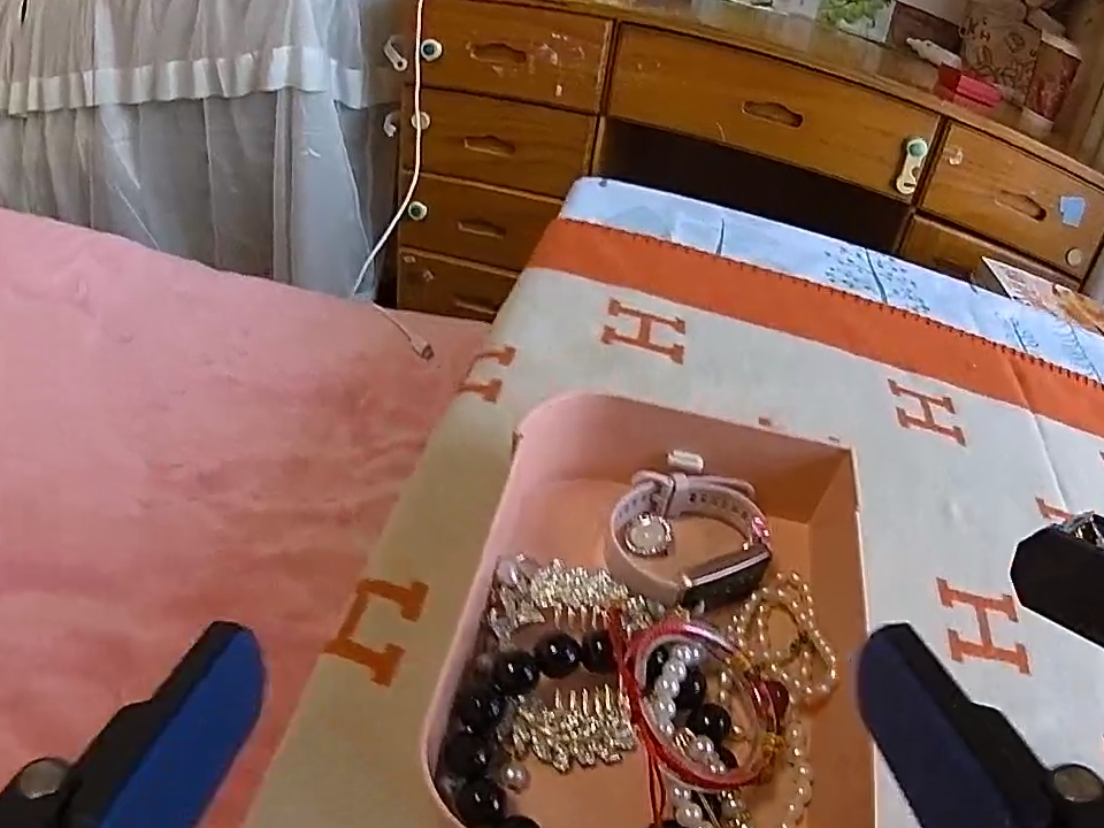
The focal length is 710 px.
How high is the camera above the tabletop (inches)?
About 8.7in

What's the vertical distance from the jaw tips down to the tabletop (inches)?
About 4.2in

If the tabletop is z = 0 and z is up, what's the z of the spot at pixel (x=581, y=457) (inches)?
About 0.6in

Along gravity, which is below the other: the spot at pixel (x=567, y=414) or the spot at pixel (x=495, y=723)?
The spot at pixel (x=495, y=723)

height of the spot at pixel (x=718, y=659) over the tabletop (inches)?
About 0.7in

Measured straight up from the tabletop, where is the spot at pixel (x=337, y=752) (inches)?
About 0.0in

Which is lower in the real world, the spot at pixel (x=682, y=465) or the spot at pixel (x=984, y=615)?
The spot at pixel (x=984, y=615)

